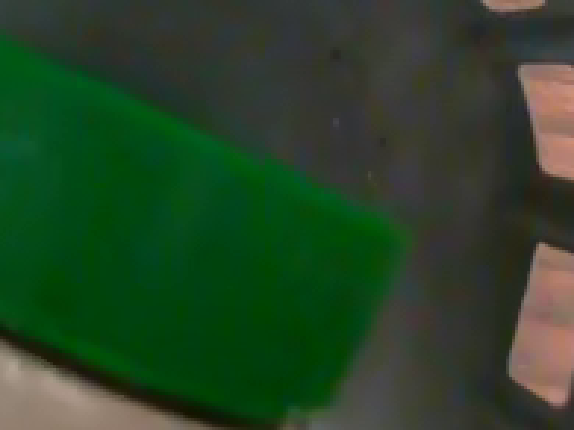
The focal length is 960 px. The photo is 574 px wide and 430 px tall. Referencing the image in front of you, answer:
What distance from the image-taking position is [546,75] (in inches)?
5.50

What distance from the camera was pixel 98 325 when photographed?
8.7cm

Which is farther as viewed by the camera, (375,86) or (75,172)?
(375,86)

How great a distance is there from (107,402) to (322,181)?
7.4cm

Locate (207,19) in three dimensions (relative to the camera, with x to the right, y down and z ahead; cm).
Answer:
(-1.2, -2.9, 14.4)

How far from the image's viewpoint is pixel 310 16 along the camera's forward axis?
0.146m

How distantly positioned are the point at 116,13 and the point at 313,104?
33mm

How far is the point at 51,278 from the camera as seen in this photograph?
8.5cm

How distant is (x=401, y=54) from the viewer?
0.149 meters

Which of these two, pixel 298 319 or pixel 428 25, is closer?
pixel 298 319

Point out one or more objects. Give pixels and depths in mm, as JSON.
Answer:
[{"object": "green lid", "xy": [95, 207], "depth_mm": 86}]

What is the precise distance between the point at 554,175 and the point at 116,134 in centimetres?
7.9

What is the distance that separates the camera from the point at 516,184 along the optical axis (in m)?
0.152

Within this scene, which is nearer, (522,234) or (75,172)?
(75,172)

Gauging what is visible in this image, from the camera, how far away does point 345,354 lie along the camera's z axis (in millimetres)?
107

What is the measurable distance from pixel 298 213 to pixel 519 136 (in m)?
0.064

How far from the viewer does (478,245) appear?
156 mm

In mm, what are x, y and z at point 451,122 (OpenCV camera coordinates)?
(24, -14, 152)
